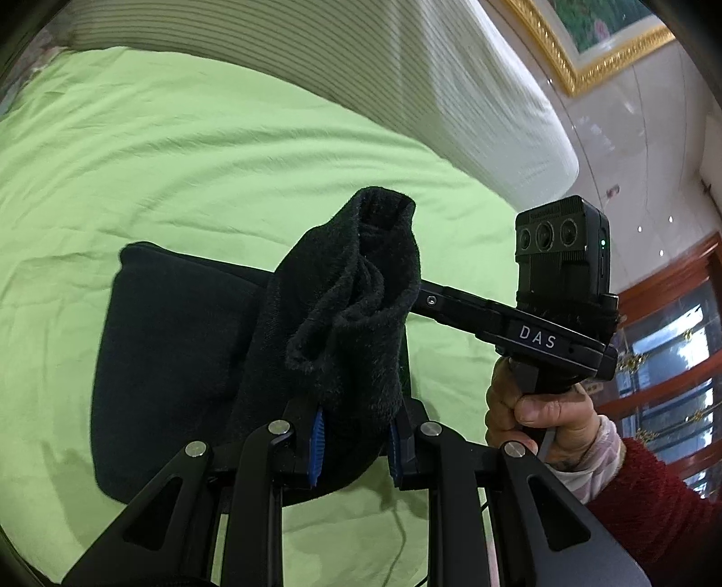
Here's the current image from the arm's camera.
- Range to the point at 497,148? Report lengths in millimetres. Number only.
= 543
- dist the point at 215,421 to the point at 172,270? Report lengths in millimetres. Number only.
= 120
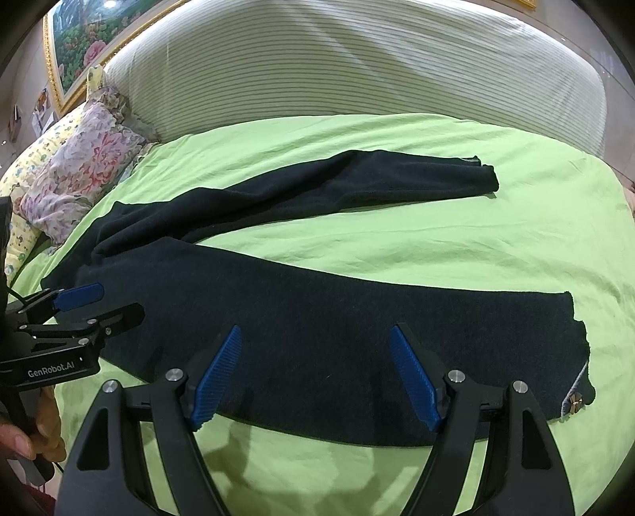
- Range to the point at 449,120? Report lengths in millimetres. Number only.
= 332
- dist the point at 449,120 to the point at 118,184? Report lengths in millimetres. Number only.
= 708
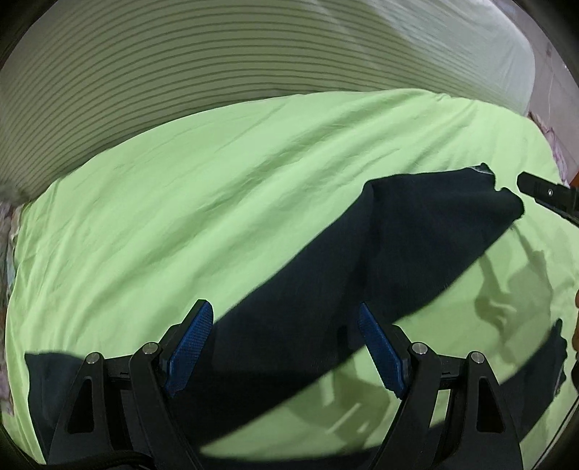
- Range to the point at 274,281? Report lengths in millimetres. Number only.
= 148
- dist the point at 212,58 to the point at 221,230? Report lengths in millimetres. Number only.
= 214
